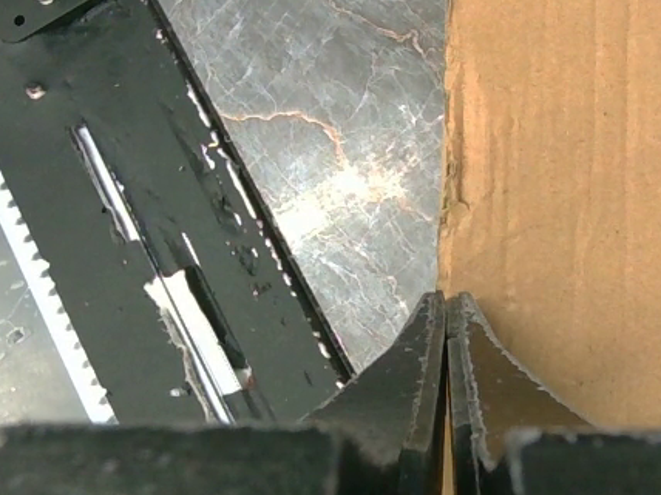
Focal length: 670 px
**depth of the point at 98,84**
0.389 m.

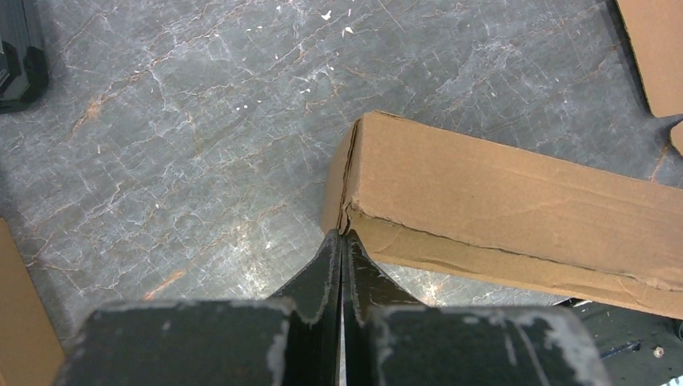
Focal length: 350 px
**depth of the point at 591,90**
0.362 m.

